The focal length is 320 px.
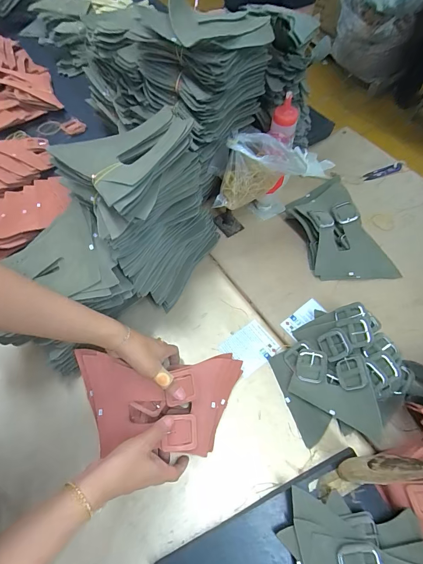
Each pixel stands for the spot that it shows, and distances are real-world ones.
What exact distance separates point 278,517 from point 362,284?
1.343 feet

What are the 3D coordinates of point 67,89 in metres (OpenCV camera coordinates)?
(-0.396, -0.529, 0.890)

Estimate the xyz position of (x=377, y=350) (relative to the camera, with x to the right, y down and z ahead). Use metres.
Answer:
(0.250, 0.102, 0.486)

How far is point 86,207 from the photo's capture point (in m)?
0.51

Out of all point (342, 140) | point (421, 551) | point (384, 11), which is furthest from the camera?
point (384, 11)

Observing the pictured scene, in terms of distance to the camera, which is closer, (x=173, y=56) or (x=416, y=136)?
(x=173, y=56)

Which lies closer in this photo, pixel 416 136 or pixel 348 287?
pixel 348 287

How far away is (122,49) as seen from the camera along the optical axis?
0.54 meters

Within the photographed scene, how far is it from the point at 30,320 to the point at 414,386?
21.74 inches

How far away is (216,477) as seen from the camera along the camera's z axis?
468 millimetres

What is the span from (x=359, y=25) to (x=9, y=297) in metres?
2.41

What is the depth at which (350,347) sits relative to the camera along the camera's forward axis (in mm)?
492

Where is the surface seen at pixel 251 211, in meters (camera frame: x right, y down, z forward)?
(0.087, -0.154, 0.706)

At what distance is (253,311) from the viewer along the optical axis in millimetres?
596

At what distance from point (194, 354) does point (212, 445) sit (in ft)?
0.47

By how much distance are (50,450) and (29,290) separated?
0.29m

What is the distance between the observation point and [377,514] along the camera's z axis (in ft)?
1.40

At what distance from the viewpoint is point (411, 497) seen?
417 millimetres

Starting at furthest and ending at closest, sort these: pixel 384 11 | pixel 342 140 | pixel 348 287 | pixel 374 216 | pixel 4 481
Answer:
pixel 384 11
pixel 342 140
pixel 374 216
pixel 348 287
pixel 4 481

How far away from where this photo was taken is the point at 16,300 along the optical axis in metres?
0.33

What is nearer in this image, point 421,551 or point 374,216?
point 421,551

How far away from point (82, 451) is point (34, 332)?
0.23m

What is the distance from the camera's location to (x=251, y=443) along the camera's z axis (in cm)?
49.1
